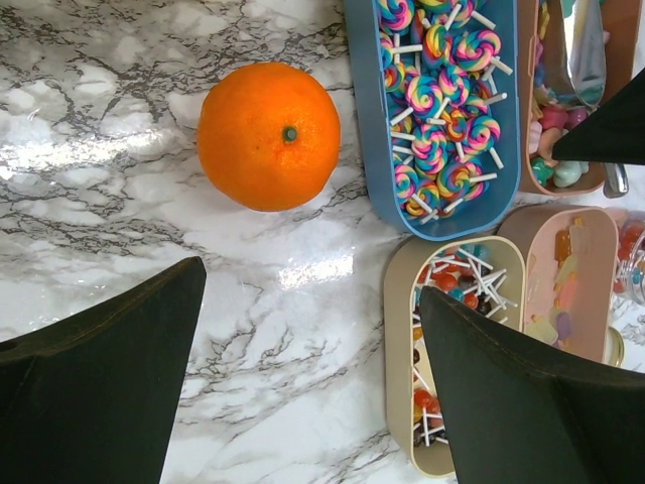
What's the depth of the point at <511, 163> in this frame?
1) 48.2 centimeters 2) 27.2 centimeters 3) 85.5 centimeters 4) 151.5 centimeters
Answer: 2
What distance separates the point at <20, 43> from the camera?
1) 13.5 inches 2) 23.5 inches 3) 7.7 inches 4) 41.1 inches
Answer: 3
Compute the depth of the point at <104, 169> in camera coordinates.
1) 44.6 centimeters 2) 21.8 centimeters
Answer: 2
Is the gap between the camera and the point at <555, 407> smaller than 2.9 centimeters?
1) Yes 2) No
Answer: 2
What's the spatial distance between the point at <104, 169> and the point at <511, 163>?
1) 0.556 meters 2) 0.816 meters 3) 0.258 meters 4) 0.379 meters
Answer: 3
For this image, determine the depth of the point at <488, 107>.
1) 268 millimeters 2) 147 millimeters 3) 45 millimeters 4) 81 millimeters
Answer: 1
